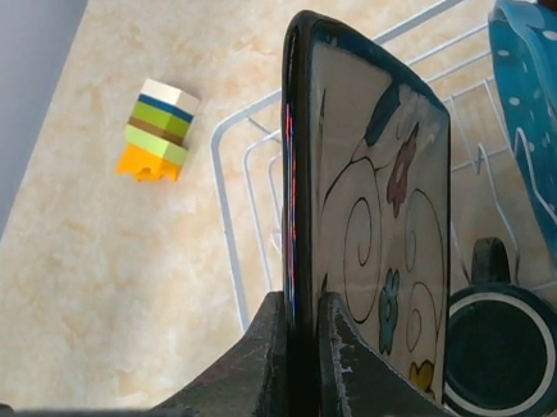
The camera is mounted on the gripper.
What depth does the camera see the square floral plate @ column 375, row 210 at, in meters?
About 0.168 m.
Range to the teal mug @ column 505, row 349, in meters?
About 0.300 m.
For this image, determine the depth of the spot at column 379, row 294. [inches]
About 6.7 in.
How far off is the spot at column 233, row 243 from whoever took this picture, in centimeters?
About 54.7 cm.
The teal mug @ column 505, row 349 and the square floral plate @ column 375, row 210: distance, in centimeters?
About 18.2 cm.
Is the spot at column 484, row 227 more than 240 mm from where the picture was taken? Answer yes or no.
Yes.
